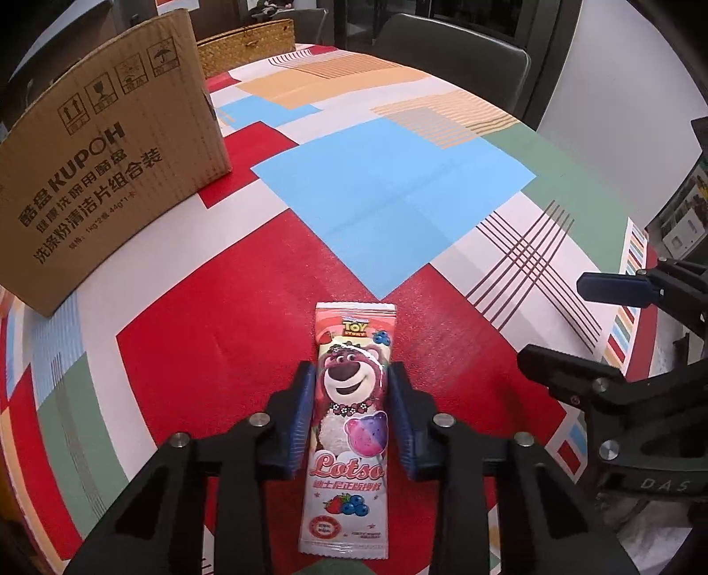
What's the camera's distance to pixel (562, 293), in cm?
15.1 cm
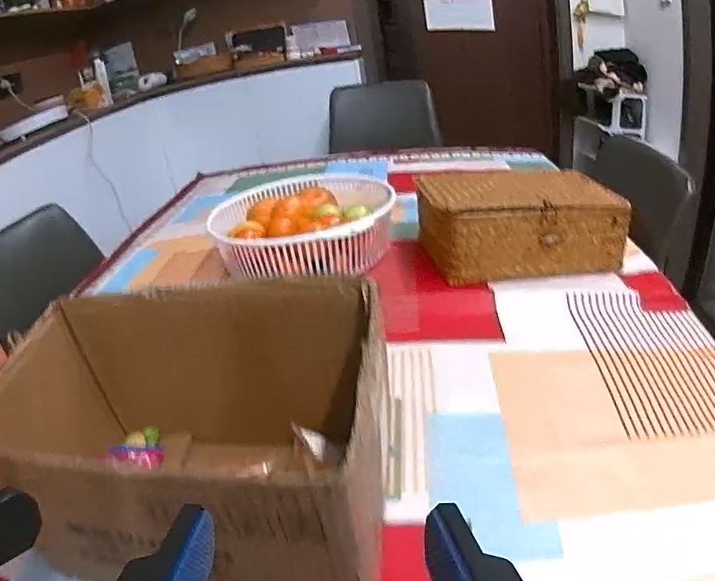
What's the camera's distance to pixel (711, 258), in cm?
163.4 cm
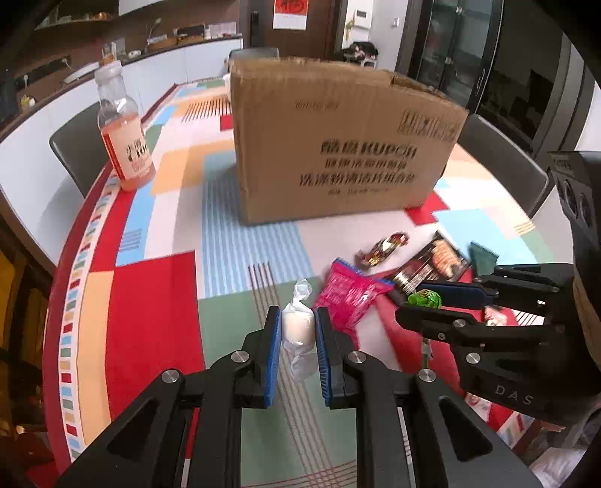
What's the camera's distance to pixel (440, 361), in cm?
16.3 cm
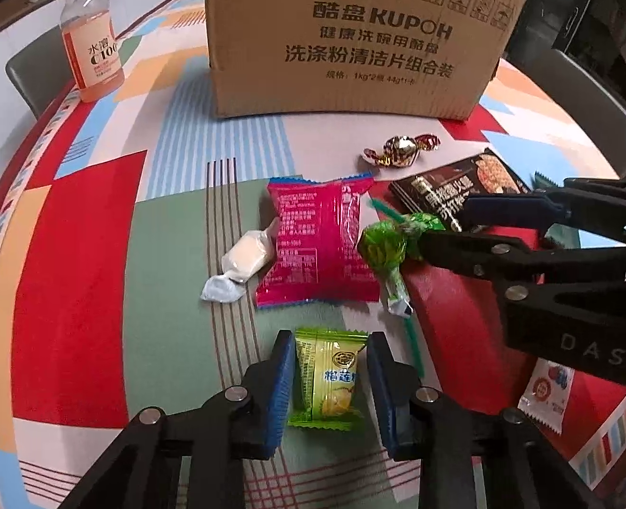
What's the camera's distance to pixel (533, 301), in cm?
6.0 cm
